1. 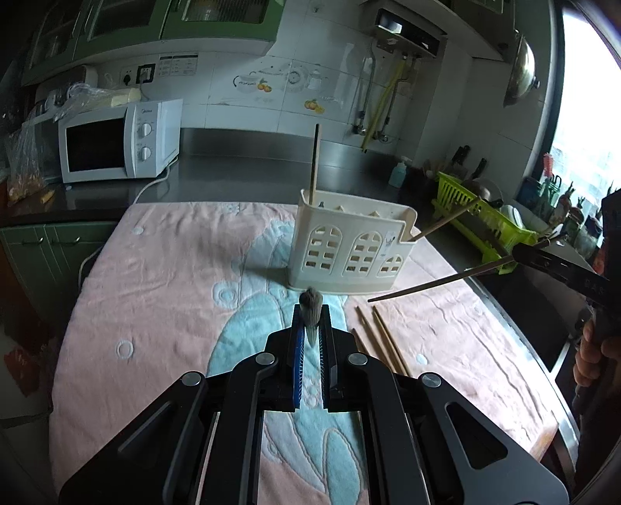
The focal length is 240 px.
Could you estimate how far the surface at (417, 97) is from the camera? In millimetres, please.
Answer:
roughly 974 mm
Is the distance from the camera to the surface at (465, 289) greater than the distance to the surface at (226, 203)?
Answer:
no
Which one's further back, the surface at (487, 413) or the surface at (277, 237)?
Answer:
the surface at (277, 237)
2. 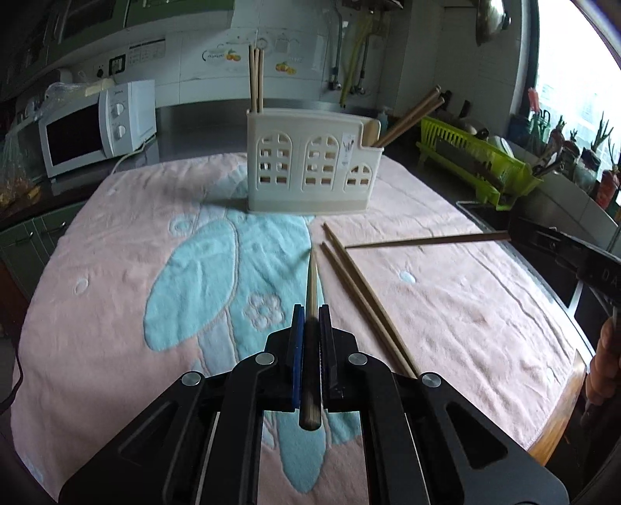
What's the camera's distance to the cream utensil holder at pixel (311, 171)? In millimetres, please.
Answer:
roughly 310 mm
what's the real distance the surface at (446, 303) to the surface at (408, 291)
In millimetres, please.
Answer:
roughly 53 mm
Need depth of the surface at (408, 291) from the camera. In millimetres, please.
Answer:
roughly 256 mm
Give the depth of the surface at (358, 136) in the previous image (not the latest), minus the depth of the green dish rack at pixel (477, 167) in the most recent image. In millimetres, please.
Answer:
529 mm
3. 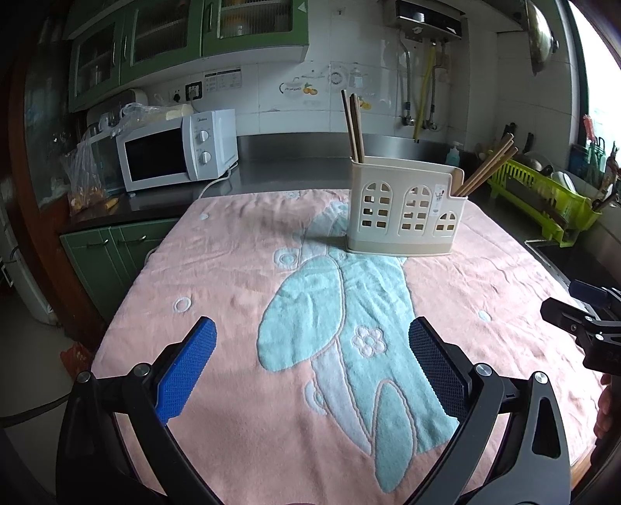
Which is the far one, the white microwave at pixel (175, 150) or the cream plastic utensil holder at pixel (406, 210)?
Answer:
the white microwave
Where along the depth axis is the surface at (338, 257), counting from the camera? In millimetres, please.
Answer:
roughly 370 mm
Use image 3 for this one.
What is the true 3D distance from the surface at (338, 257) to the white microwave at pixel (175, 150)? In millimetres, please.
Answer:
roughly 700 mm
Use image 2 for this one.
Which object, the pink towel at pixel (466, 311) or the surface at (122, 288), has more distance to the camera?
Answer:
the pink towel at pixel (466, 311)
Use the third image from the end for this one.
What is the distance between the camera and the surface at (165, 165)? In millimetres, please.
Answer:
roughly 681 mm
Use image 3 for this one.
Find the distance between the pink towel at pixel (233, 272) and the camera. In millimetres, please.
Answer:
roughly 335 mm
